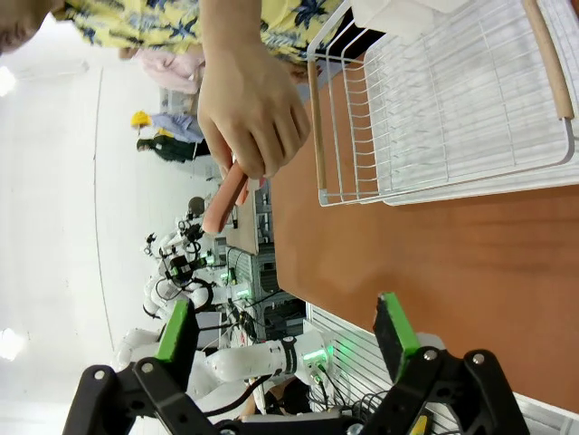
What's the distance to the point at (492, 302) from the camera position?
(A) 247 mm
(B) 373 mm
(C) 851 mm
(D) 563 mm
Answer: B
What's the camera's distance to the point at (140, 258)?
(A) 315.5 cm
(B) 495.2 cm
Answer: B
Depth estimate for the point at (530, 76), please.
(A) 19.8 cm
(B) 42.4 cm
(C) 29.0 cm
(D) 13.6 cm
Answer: C
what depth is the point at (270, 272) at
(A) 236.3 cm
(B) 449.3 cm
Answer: A
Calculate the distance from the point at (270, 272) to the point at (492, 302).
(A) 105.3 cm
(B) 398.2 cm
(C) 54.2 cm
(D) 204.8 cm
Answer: D
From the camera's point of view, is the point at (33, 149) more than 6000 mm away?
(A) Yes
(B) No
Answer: B
